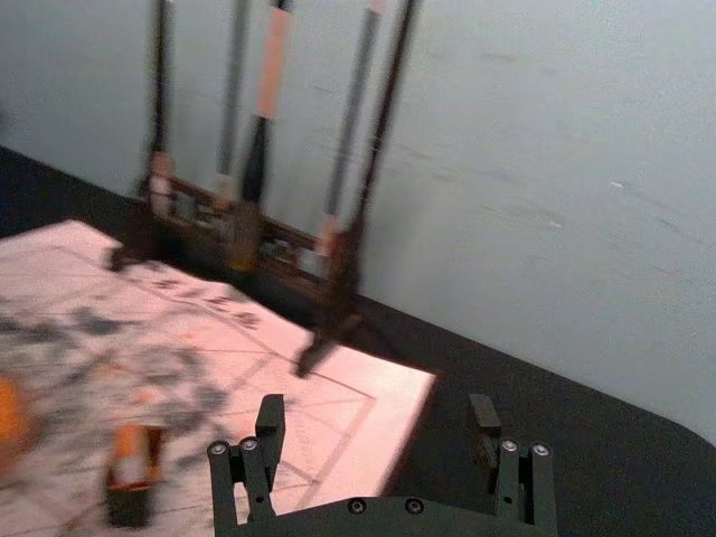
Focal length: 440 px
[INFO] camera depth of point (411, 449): 0.335 m.
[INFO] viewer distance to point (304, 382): 0.379 m.
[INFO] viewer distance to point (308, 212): 0.540 m.
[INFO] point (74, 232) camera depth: 0.528 m.
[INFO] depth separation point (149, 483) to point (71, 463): 0.039 m.
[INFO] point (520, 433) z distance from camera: 0.374 m.
